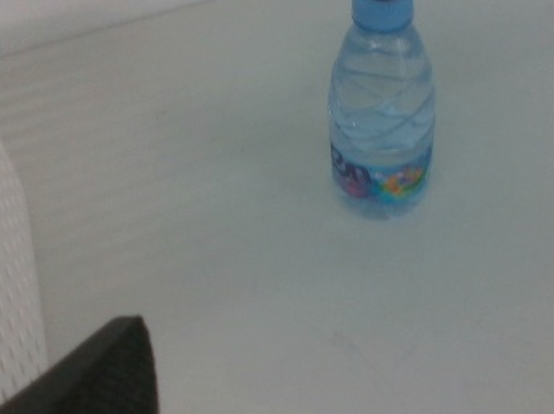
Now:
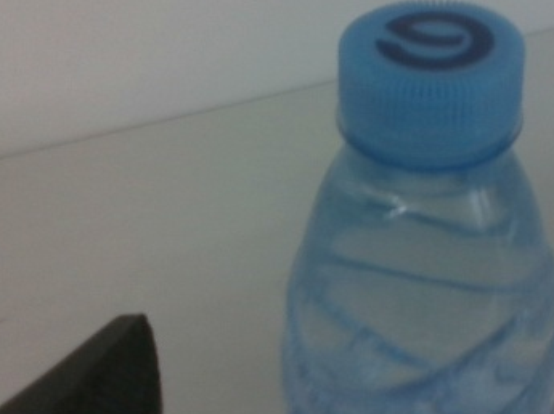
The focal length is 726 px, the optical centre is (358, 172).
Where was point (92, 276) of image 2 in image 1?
[205, 92]
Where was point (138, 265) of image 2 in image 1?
[230, 86]
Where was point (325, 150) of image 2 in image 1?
[328, 14]
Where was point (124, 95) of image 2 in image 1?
out of view
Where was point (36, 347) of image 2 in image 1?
[186, 128]
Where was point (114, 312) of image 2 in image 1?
[223, 110]
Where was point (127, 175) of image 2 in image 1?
[210, 34]
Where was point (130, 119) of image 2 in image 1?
out of view
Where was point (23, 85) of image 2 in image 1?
out of view
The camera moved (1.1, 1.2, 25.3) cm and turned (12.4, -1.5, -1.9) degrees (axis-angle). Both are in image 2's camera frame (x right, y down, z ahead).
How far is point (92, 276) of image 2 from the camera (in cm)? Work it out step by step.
Same point in image 1: (205, 92)
Lens distortion: small
Without the rotation = (205, 92) rotated by (-12.4, 1.5, 1.9) degrees = (225, 245)
Disparity in x = 225 - 92 = 133 px
Pixels from centre = 225 - 358 = -133 px
Depth = (focal length × move right - pixels from centre × move ahead) / disparity = (726 × 1.1 - (-133) × 25.3) / 133 = (798.6 - (-3364.9)) / 133 = 4163.5 / 133 = 31.3 cm
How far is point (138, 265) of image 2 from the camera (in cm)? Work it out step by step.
Same point in image 1: (230, 86)
Lens distortion: small
Without the rotation = (230, 86) rotated by (-12.4, 1.5, 1.9) degrees = (250, 240)
Disparity in x = 250 - 138 = 112 px
Pixels from centre = 250 - 358 = -108 px
Depth = (focal length × move right - pixels from centre × move ahead) / disparity = (726 × 1.1 - (-108) × 25.3) / 112 = (798.6 - (-2732.4)) / 112 = 3531 / 112 = 31.5 cm
